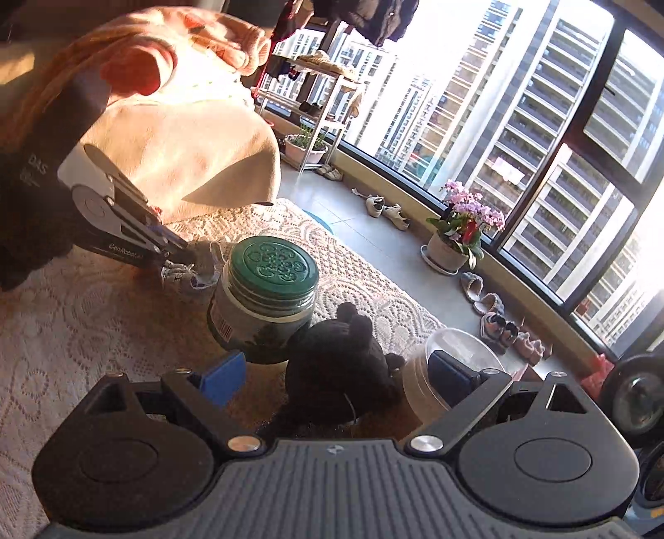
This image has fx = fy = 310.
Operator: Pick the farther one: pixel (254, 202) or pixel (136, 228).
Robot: pixel (254, 202)
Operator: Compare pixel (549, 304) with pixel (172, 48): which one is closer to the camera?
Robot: pixel (172, 48)
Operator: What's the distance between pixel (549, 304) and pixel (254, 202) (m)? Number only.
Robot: 1.99
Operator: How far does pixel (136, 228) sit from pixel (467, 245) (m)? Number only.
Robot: 1.71
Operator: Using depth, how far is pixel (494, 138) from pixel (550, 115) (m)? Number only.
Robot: 0.43
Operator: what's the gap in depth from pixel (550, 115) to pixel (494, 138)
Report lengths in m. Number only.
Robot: 0.29
